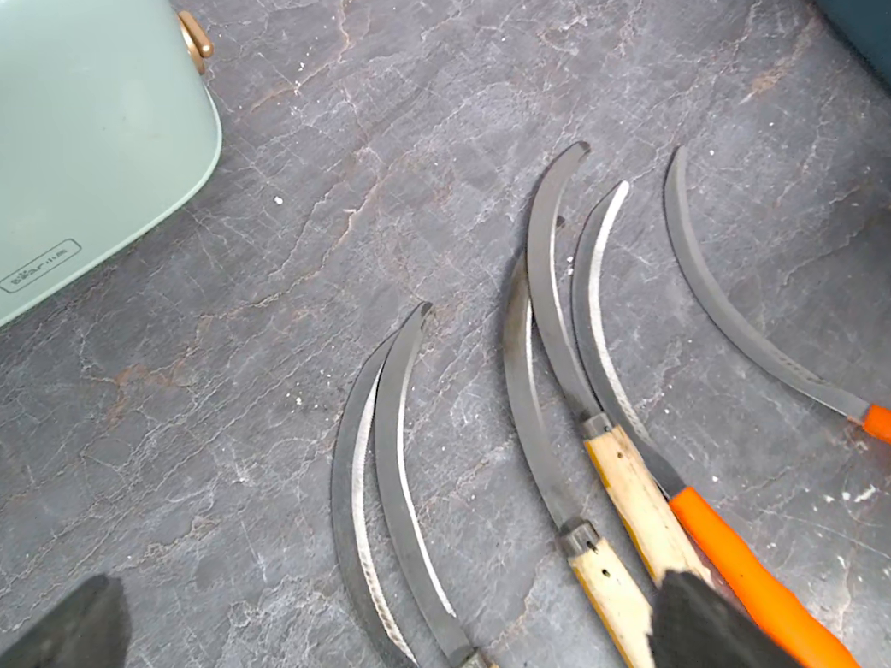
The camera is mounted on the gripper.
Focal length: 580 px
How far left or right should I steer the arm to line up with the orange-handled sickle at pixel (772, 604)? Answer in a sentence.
The lateral offset of the orange-handled sickle at pixel (772, 604) from the gripper fingertips is 17.7cm to the right.

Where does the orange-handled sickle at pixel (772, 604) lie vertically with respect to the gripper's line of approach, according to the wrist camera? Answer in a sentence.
In the gripper frame, the vertical correction needed to align with the orange-handled sickle at pixel (772, 604) is 16.0cm down.

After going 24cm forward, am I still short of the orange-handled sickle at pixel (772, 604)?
No

